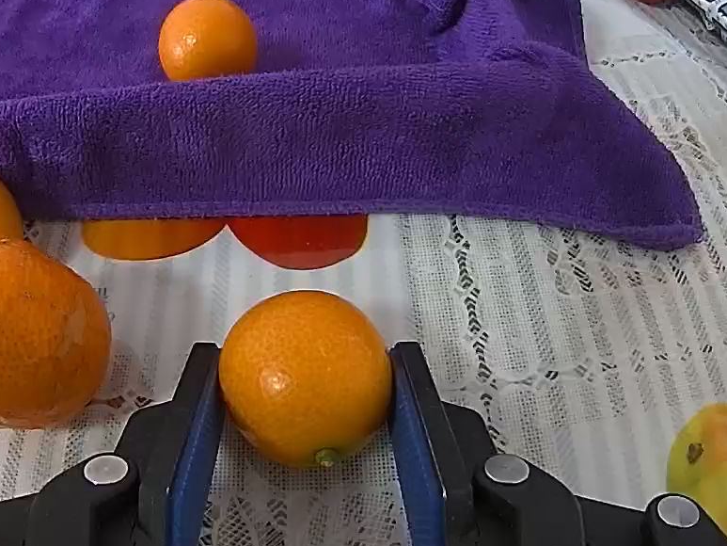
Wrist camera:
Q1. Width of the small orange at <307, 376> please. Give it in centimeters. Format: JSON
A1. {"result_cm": 3.2}

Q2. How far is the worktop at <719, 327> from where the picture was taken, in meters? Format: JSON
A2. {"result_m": 0.123}

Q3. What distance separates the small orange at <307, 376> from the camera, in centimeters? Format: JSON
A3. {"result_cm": 9.9}

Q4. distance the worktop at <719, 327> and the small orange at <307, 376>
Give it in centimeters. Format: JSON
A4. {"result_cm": 11.2}

